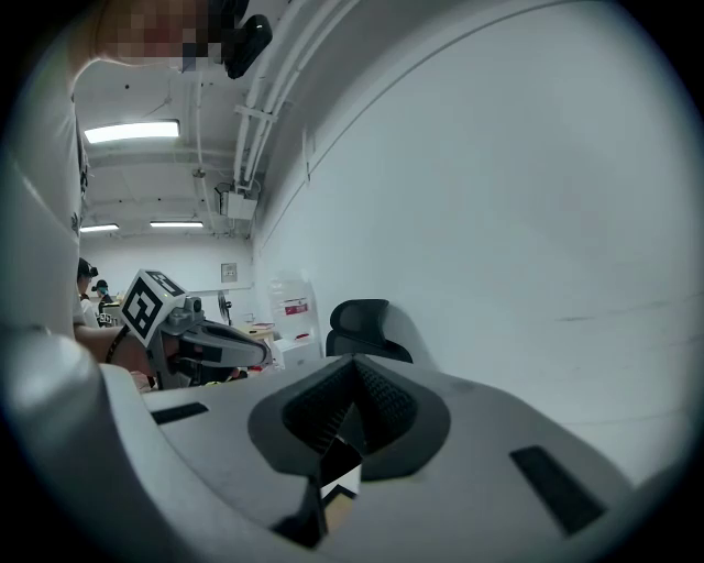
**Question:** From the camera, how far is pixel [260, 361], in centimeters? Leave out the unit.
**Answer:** 19.4

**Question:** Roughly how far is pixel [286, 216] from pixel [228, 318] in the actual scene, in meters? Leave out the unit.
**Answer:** 3.535

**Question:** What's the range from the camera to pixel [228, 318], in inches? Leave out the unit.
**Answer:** 141.5

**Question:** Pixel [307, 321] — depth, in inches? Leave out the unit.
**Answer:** 47.7

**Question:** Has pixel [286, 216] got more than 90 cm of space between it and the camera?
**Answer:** yes

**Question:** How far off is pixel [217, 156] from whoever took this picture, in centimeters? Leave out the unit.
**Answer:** 184.4

